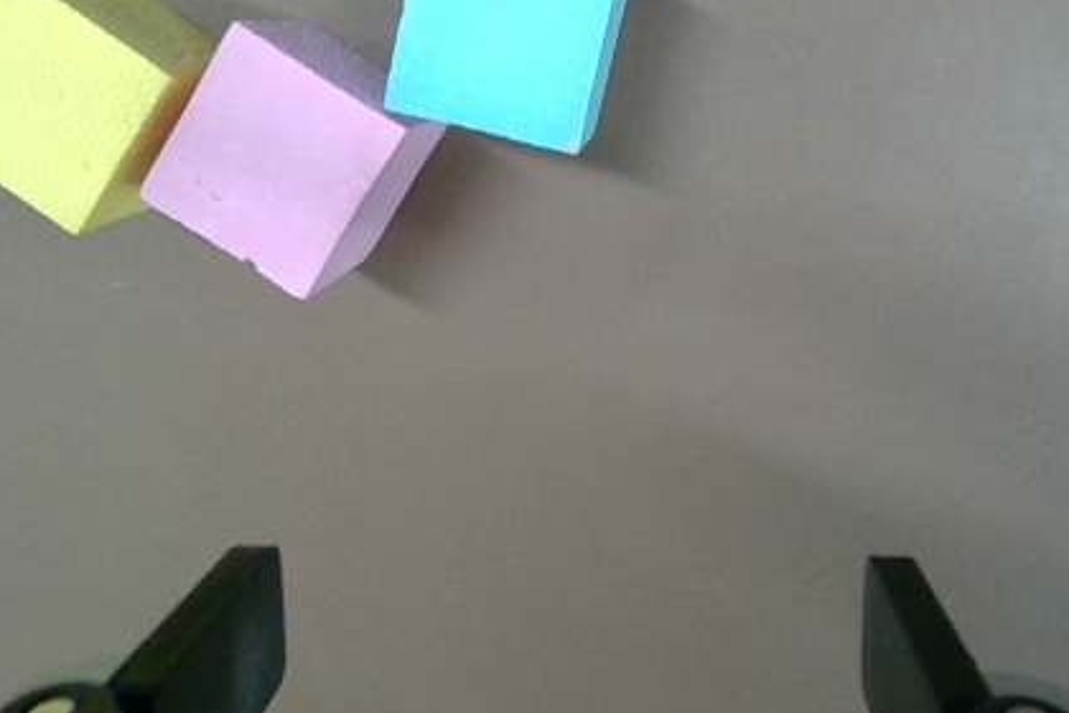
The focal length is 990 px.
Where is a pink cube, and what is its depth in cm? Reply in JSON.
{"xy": [291, 159], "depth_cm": 29.4}
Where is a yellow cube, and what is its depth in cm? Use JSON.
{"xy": [52, 87], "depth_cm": 29.0}
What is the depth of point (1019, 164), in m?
0.343
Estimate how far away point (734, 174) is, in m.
0.349
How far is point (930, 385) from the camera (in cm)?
36.1
